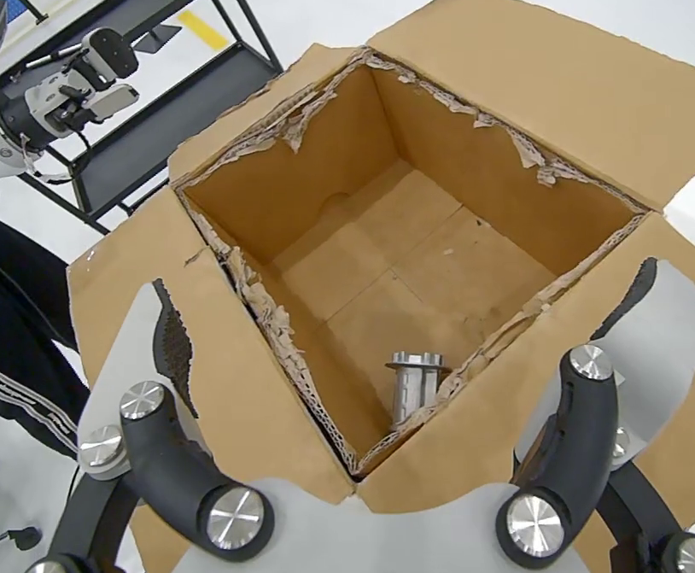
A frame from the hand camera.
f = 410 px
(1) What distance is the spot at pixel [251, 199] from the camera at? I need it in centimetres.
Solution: 43.3cm
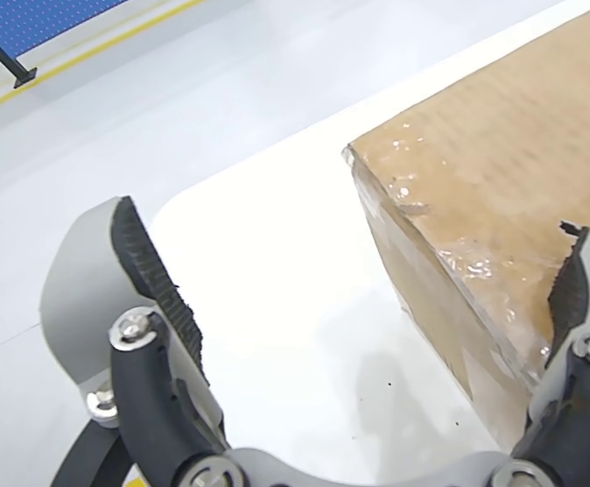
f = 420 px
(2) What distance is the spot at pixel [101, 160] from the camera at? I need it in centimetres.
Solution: 181.6cm
